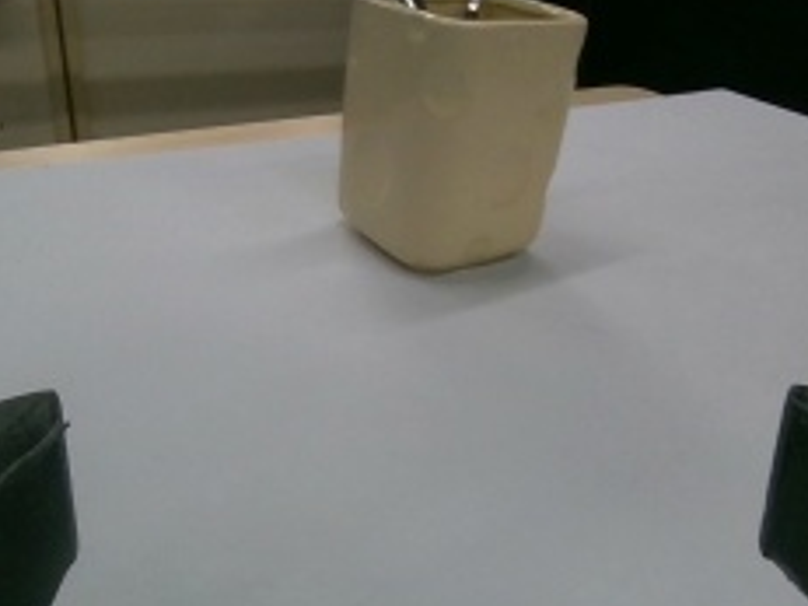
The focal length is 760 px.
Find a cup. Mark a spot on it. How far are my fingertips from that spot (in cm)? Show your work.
Where the fingertips would meet: pixel (408, 421), depth ≈ 11.4 cm
Cup: pixel (459, 85), depth ≈ 29.4 cm
Ahead = object depth − fingertip depth = 29.4 − 11.4 = 18.0 cm
Right of the fingertips ≈ 3.5 cm
Down from the fingertips ≈ -11.8 cm
Straight-line distance = √(ahead² + right² + down²) = √(18.0² + 3.5² + (-11.8)²) = 21.8 cm
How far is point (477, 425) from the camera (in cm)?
26.1
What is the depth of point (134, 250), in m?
0.349
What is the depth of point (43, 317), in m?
0.298
